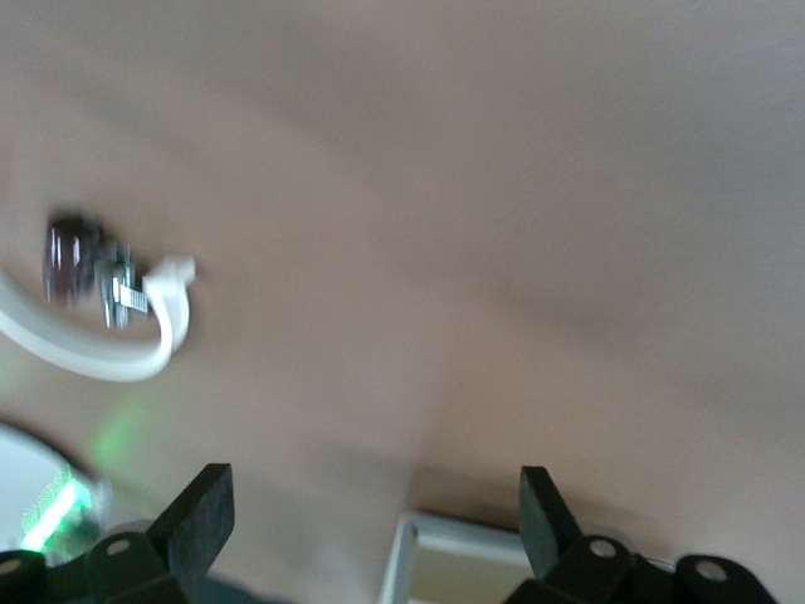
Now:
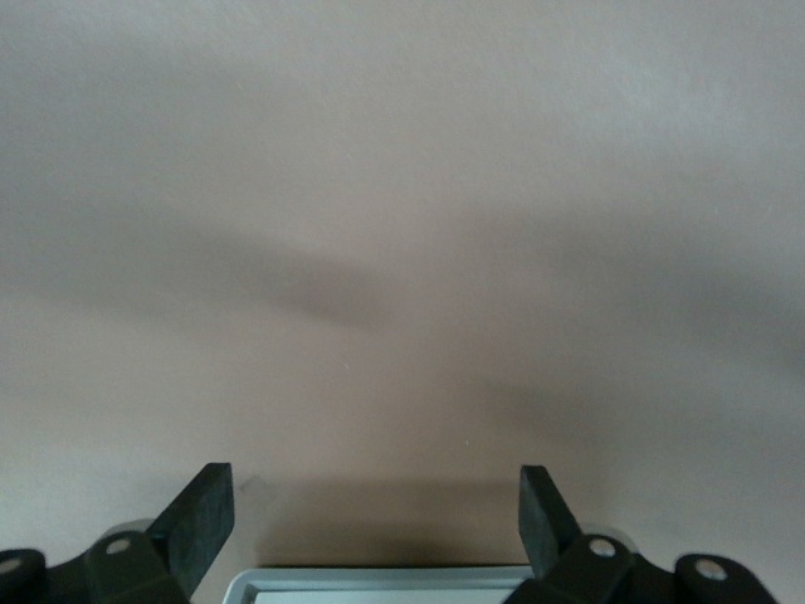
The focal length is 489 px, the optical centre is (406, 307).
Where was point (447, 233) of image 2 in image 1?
[685, 377]
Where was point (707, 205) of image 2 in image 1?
out of view
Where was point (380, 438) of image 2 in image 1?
[552, 471]
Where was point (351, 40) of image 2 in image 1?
[688, 240]
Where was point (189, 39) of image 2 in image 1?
[540, 205]
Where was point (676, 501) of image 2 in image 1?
[755, 551]
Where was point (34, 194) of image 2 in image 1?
[348, 276]
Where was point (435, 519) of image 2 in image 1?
hidden
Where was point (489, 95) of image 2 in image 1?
[786, 303]
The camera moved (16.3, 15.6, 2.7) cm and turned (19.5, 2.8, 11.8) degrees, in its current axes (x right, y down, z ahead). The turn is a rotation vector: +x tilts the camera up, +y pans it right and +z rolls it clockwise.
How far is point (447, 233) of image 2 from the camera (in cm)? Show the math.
Match in image 1: (685, 377)
Lens distortion: small
Corrected for the turn = (685, 377) rotated by (-19.5, -2.8, -11.8) degrees = (704, 493)
Parallax in y = 493 − 233 = 260 px
Pixels from centre = 493 − 307 = 186 px
Depth = (focal length × move down − pixels from centre × move ahead) / parallax = (489 × 15.6 − 186 × 2.7) / 260 = (7628.4 − 502.2) / 260 = 7126.2 / 260 = 27.4 cm
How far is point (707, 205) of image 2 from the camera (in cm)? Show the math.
Match in image 1: out of view, so can't triangulate
Estimated depth ≈ 26.6 cm
